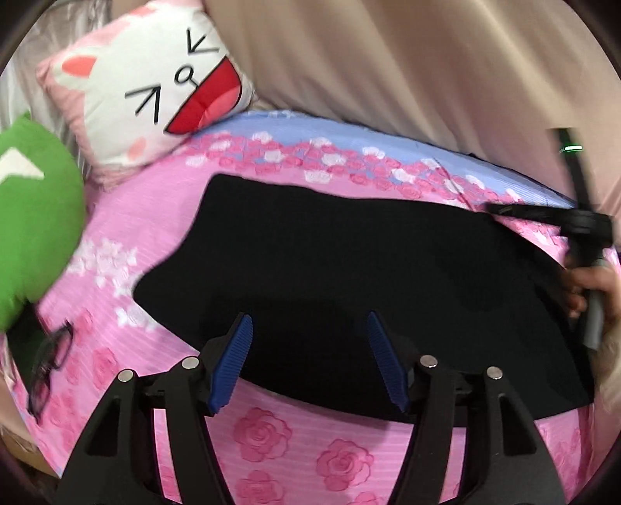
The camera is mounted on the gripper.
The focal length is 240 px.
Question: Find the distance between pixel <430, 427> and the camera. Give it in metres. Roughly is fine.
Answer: 0.05 metres

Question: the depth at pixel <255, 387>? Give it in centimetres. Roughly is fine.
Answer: 14 centimetres

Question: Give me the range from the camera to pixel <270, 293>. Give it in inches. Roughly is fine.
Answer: 7 inches

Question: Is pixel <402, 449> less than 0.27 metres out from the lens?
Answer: yes

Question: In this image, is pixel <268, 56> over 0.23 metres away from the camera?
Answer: yes

